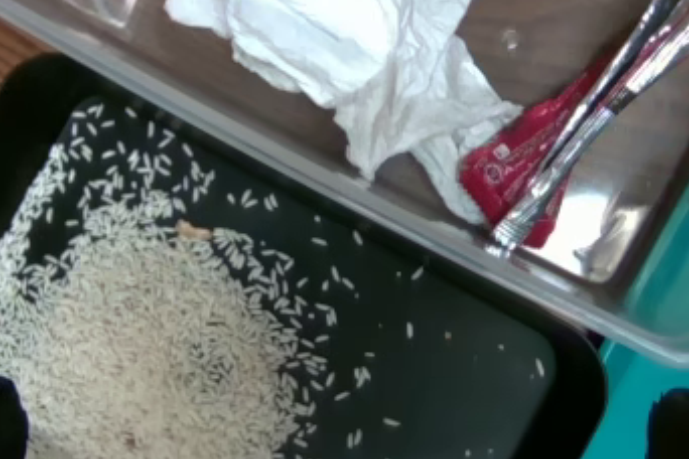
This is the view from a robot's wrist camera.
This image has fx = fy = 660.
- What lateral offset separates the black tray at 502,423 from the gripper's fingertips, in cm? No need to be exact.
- Right by 7 centimeters.
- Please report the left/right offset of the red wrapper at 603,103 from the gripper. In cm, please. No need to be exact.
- Right by 10 centimeters.
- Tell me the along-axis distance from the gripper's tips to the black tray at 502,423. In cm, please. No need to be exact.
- Approximately 13 centimeters.
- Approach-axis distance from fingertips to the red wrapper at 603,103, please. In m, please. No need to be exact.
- Approximately 0.15 meters.
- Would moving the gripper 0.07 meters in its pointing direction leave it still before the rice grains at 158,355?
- Yes.
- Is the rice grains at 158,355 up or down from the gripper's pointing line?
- Down.
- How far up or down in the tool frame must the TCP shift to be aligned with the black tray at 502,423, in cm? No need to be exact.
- Down by 14 centimeters.
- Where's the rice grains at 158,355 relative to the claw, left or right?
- Left.
